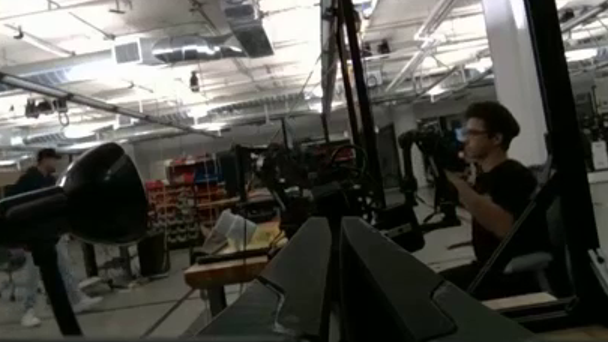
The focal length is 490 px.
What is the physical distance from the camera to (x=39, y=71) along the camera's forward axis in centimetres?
519.2

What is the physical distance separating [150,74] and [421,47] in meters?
3.25

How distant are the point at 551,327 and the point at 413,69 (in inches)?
208.51

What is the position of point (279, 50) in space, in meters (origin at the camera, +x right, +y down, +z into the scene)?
(-0.293, -1.466, 5.868)

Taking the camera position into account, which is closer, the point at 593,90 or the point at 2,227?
the point at 2,227

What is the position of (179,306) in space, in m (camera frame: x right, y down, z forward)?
(-1.155, 1.256, 4.516)

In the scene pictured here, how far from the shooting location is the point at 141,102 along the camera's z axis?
583.4 centimetres

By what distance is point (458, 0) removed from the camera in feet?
17.31

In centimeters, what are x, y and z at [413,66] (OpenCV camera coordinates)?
(129.8, -124.0, 575.9)

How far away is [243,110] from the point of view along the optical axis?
5902 mm

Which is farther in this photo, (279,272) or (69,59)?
(69,59)

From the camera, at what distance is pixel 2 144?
5.54 m

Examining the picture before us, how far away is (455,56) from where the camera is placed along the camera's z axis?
573.7 centimetres

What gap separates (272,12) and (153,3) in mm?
1170

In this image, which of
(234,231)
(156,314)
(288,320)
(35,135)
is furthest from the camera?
(35,135)

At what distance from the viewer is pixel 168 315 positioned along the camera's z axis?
430.9cm

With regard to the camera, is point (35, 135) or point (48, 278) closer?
point (48, 278)

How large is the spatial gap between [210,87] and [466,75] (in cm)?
304.7

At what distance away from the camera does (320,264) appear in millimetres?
80

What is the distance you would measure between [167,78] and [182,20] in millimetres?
918

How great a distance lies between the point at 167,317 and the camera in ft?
14.00

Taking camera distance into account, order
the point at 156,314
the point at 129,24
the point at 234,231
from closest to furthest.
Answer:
1. the point at 234,231
2. the point at 156,314
3. the point at 129,24

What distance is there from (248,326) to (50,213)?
531 mm
